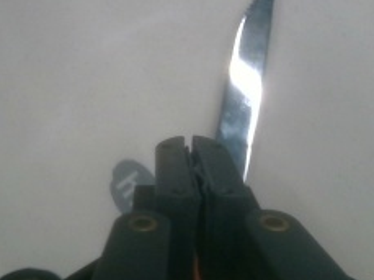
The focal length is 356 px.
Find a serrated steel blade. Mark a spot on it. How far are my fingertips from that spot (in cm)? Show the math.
Where the fingertips would meet: at (184, 161), depth ≈ 11.2 cm
Serrated steel blade: at (243, 74), depth ≈ 15.6 cm
Forward = object depth - fingertip depth = 15.6 - 11.2 = 4.4 cm
Right of the fingertips ≈ 3.0 cm
Down from the fingertips ≈ -3.5 cm
Distance = √(forward² + right² + down²) = √(4.4² + 3.0² + (-3.5)²) = 6.4 cm
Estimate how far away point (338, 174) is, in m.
0.142
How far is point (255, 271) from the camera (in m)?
0.064
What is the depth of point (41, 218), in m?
0.147
